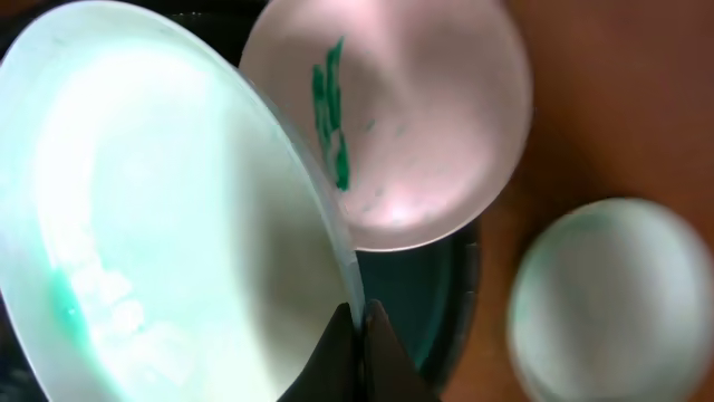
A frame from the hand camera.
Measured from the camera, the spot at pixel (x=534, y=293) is 0.288 m away.
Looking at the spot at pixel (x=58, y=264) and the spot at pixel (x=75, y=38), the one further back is the spot at pixel (x=58, y=264).
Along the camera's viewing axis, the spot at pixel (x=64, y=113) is 0.127 m out.
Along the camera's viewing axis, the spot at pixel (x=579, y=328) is 0.297 m out.
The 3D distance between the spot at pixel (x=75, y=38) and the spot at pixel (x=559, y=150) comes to 0.323 m.
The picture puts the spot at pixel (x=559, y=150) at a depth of 0.303 m.
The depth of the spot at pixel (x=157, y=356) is 0.155 m.
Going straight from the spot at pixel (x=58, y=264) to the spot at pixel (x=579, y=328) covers 0.354 m.
